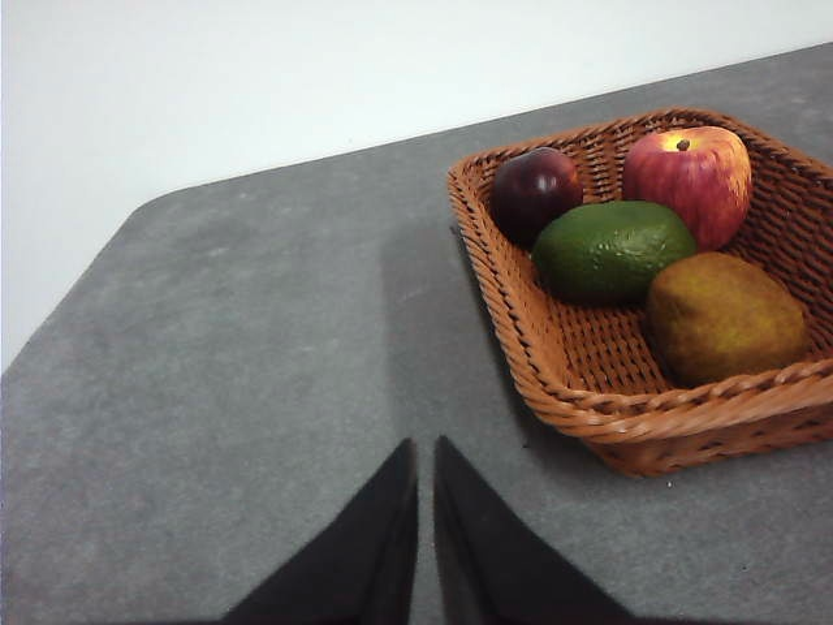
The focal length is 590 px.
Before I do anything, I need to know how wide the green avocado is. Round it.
2 inches

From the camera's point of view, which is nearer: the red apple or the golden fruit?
the golden fruit

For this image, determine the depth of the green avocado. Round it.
12 inches

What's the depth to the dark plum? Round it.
15 inches

